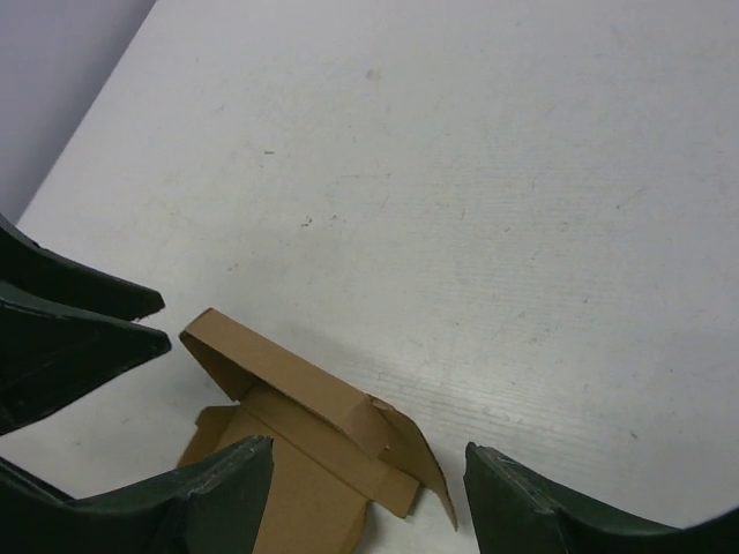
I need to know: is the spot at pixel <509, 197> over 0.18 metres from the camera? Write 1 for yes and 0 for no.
1
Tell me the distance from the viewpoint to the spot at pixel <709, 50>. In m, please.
0.308 metres, roughly.
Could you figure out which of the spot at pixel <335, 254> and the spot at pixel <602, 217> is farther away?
I think the spot at pixel <335, 254>.
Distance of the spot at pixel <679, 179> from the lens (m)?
0.278 metres from the camera.
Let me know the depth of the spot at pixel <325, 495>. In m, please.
About 0.277 metres from the camera.
